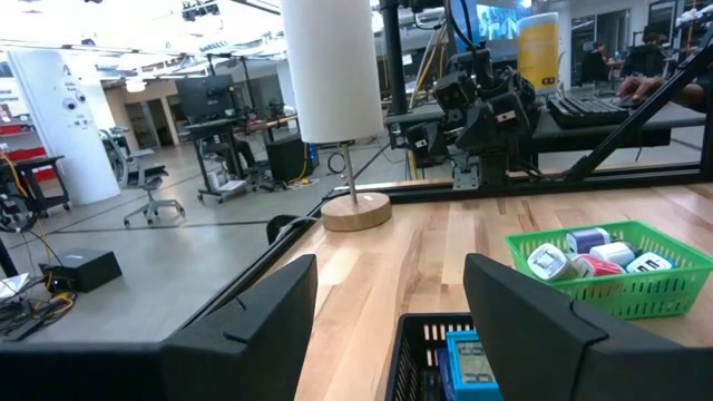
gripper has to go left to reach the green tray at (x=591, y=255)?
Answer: No.
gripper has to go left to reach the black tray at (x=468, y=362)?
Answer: No.
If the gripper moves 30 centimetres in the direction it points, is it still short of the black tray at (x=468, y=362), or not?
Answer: No.
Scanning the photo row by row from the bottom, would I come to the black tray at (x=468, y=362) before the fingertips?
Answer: Yes.
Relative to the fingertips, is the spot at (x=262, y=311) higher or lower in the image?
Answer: Lower.
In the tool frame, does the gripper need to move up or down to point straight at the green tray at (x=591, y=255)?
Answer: Down.
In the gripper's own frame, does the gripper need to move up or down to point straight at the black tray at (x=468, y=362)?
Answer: Down.
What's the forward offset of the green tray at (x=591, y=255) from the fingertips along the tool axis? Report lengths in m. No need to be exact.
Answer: 0.21 metres.
